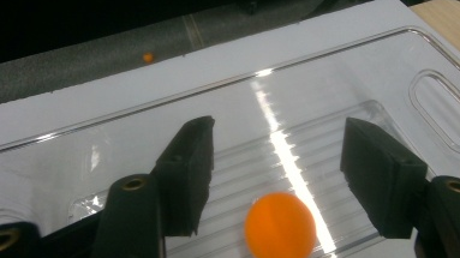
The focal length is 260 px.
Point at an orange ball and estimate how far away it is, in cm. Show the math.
Pixel: (280, 229)
Edge pixels: (245, 227), (315, 227)
Size in the image = 315 - 245 = 70 px
Actual size ≈ 3.7 cm
Depth = focal length × actual size / size in the image = 260 × 3.7 / 70 = 13.7 cm
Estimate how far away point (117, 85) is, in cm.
24.1
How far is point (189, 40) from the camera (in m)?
1.225
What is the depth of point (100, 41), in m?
1.224
